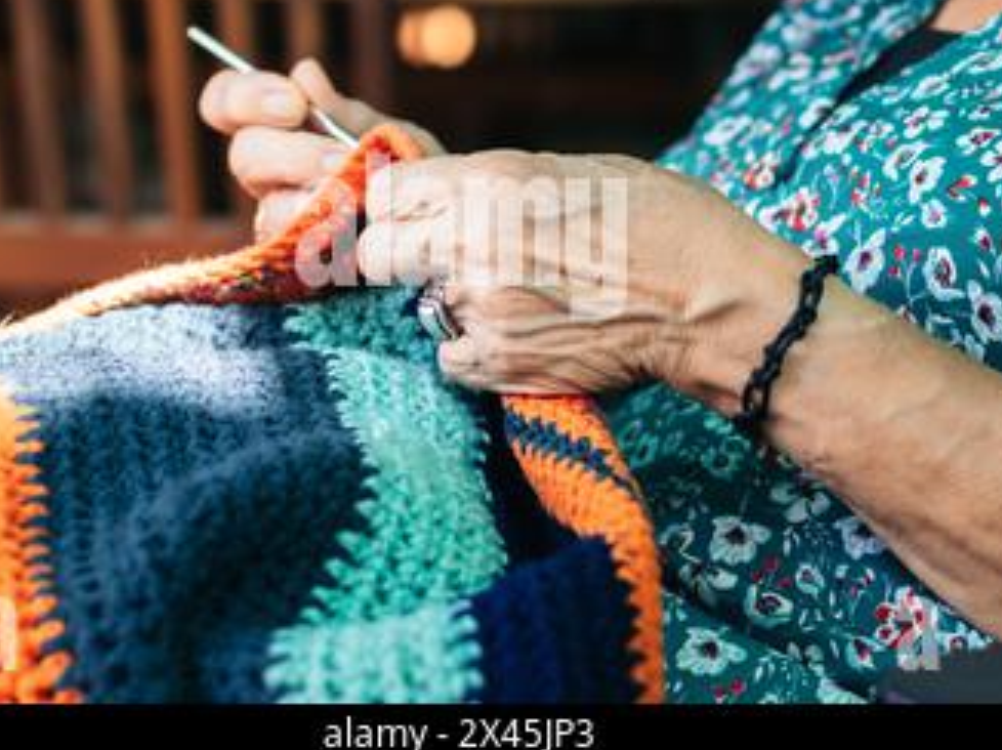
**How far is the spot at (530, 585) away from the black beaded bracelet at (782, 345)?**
134mm

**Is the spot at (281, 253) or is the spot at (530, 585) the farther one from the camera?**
the spot at (281, 253)

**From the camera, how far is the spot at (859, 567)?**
862mm

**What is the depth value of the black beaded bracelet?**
798mm

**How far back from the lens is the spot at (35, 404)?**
788mm

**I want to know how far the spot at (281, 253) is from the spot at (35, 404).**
111mm

